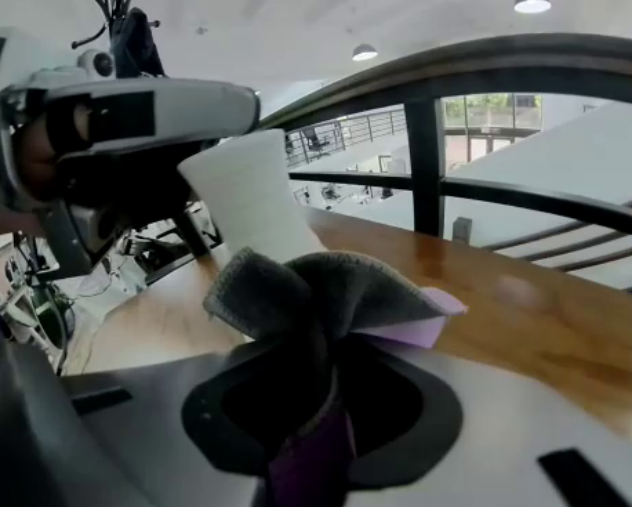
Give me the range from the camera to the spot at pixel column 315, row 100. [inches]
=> About 16.8in.
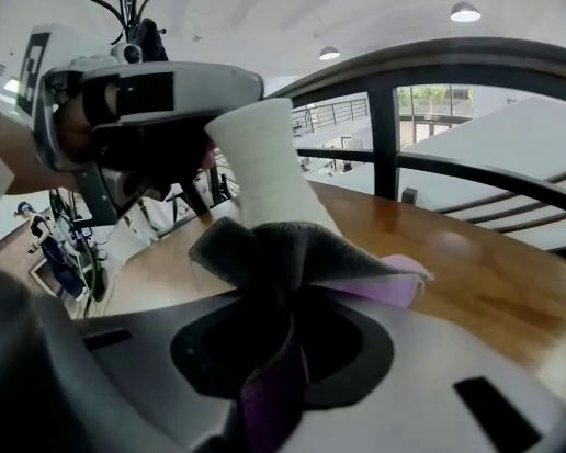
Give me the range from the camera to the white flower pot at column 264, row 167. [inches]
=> About 3.8in.
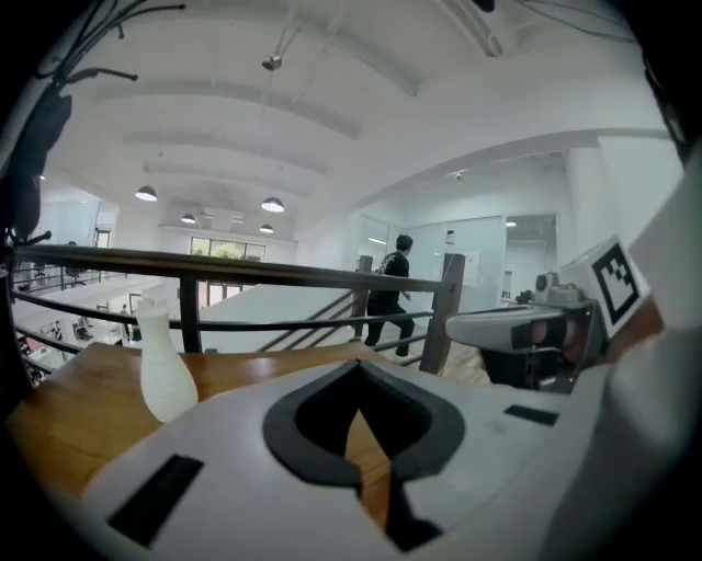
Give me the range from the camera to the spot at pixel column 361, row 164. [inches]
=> About 101.4in.
